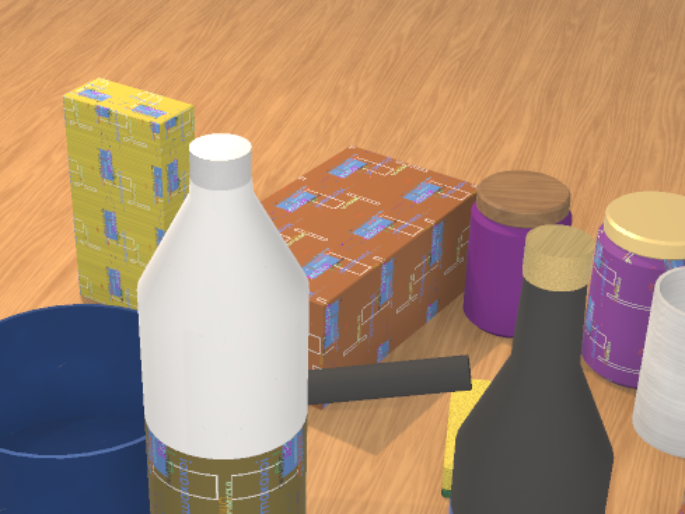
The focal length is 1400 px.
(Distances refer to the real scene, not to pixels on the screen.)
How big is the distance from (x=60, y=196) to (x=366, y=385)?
530 mm

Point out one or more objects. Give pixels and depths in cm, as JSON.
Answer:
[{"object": "jar", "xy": [503, 242], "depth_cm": 105.4}, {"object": "box", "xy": [123, 181], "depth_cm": 105.2}]

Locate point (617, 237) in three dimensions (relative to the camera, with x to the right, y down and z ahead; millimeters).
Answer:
(194, -14, 999)

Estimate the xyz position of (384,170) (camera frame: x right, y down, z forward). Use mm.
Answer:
(34, -71, 1147)

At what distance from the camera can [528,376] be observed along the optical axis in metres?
0.64

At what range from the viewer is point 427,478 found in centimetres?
94.7

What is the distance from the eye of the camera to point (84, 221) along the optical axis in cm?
109.6

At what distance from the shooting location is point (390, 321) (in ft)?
3.48

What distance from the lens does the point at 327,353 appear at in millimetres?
990

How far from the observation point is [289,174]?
1337mm

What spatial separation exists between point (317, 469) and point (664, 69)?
0.81m

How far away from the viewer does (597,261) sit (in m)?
1.02

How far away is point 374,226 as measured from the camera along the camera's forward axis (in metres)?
1.06
